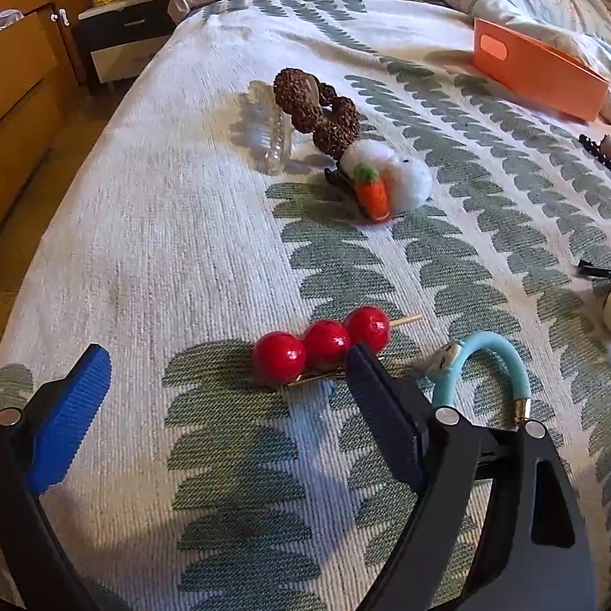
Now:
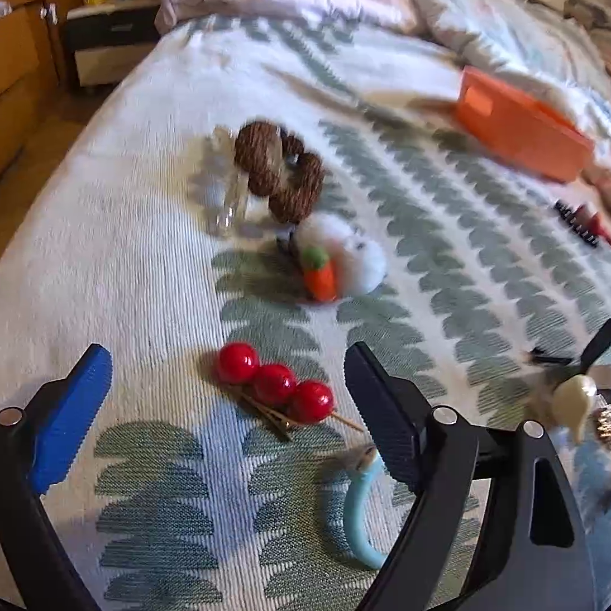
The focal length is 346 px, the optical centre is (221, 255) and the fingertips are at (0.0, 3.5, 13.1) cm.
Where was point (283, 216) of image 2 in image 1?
[329, 145]
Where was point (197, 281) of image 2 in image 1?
[255, 209]
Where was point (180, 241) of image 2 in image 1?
[233, 177]
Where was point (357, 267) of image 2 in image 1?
[407, 178]
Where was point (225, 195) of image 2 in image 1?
[270, 136]
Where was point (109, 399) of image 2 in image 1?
[175, 325]
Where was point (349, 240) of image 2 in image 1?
[395, 157]
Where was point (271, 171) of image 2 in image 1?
[312, 106]
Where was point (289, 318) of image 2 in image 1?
[348, 237]
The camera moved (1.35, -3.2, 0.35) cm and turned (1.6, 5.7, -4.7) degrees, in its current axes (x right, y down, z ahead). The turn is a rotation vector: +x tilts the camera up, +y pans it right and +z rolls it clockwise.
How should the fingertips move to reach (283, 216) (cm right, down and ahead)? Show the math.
Same point in image 1: (329, 145)
Lens distortion: too large to triangulate
Depth by eye: about 19.3 cm
Right of the camera = (x - centre x) * depth / focal length = (283 - 221) * 19.3 / 346 = 3.5 cm
Down from the camera = (y - centre y) * depth / focal length = (216 - 255) * 19.3 / 346 = -2.2 cm
Offset = (right, down, depth) - fingertips = (3.5, -2.2, 19.3) - (0.0, 3.5, 13.1) = (3.5, -5.7, 6.2) cm
Between the fingers? no
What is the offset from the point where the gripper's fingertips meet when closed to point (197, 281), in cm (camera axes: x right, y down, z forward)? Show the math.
Same point in image 1: (255, 209)
Lens distortion: small
With the camera's turn undone = (255, 209) rotated by (-1.6, -5.7, 4.7) degrees = (224, 221)
Disparity in y = 221 - 281 = -60 px
Pixels from centre = 221 - 255 = -34 px
Depth = (focal length * move down - pixels from centre * move ahead) / disparity = (346 * (-3.2) - (-34) * 0.35) / (-60) = (-1107.2 - (-11.9)) / (-60) = -1095.3 / (-60) = 18.3 cm
Right of the camera = (x - centre x) * depth / focal length = (197 - 221) * 18.3 / 346 = -1.3 cm
Down from the camera = (y - centre y) * depth / focal length = (281 - 255) * 18.3 / 346 = 1.4 cm
Offset = (right, down, depth) - fingertips = (-1.3, 1.4, 18.3) - (0.0, 3.5, 13.1) = (-1.3, -2.1, 5.2) cm
Between the fingers? no
